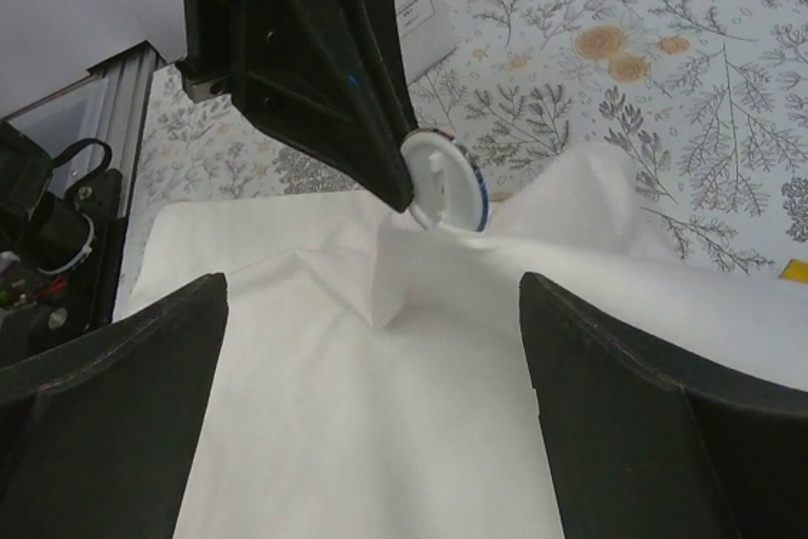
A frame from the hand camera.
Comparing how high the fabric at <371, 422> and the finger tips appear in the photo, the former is lower.
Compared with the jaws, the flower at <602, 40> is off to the right.
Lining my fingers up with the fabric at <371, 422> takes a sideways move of 0.2 cm left.
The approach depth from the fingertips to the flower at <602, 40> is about 32.6 cm.
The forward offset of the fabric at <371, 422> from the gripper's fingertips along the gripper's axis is 4.3 cm.
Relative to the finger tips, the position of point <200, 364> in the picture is lower.
